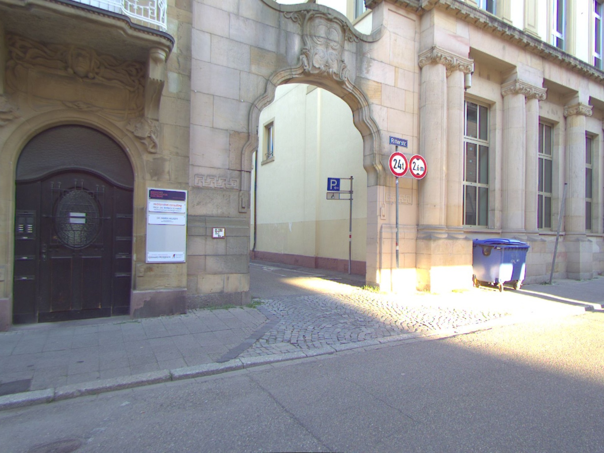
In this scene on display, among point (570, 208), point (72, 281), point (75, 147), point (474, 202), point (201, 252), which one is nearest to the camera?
point (72, 281)

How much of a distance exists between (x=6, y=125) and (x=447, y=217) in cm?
929

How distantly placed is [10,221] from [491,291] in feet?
32.5

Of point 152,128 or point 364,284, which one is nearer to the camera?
point 152,128

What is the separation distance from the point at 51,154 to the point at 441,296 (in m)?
10.9

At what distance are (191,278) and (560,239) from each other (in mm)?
13052

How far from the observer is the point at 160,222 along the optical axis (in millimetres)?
6239

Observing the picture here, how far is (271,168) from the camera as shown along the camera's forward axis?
1744 cm

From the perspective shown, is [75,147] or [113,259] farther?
[75,147]

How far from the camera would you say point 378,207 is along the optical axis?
916cm

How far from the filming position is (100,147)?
36.2ft

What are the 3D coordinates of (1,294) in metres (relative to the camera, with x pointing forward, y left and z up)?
(5.29, 4.25, -0.92)

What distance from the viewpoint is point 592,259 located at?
1432cm

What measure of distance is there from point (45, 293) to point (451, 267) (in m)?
8.75

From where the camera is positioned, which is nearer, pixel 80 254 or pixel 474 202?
pixel 80 254

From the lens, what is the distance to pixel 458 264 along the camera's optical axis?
9758 millimetres

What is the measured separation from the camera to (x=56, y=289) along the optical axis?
19.1ft

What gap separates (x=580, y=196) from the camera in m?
14.8

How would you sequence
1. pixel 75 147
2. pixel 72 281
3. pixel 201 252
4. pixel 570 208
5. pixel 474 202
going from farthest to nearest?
pixel 570 208, pixel 474 202, pixel 75 147, pixel 201 252, pixel 72 281

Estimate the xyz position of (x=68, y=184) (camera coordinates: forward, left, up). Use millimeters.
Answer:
(5914, 3678, 636)

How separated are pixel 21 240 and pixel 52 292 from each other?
2.87 feet

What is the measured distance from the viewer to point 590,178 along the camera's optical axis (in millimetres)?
14919

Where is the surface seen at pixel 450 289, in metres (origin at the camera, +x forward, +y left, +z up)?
(9.42, -3.79, -1.54)
